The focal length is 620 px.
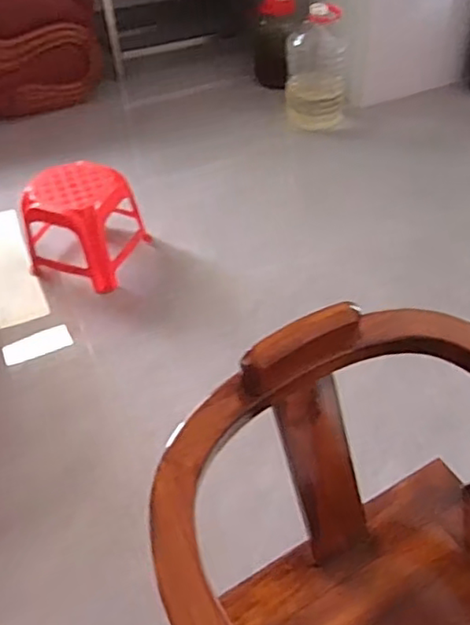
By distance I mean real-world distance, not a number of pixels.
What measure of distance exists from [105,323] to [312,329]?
3.720ft

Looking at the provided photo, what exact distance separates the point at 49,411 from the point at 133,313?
1.147 feet

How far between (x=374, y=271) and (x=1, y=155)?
1.576 m

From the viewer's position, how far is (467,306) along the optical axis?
63.11 inches

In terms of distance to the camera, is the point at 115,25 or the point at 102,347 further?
the point at 115,25

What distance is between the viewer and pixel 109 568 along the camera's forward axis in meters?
1.342

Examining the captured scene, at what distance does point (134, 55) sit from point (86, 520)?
1937 mm

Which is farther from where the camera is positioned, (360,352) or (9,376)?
(9,376)

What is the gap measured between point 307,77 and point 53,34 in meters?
0.974

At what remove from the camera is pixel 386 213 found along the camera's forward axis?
1.784 m

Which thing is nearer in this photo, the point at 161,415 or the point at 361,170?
the point at 161,415

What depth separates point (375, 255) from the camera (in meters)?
1.719

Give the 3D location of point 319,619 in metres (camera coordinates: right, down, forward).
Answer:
(0.120, 0.434, 0.887)

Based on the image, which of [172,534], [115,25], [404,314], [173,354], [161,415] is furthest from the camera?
[115,25]

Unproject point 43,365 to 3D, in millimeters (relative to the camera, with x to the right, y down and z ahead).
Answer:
(-521, 145, 1772)

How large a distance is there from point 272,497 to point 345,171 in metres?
0.986

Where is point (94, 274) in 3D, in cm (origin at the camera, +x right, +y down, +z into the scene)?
(-39.8, -10.9, 181.9)

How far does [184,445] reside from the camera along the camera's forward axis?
71.9 centimetres

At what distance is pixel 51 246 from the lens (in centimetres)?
188.3

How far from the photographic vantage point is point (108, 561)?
1347 mm

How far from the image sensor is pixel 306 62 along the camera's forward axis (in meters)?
2.188

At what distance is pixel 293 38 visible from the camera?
217.3cm

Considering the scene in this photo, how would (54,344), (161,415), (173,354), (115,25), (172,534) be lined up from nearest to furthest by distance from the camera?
1. (172,534)
2. (161,415)
3. (173,354)
4. (54,344)
5. (115,25)
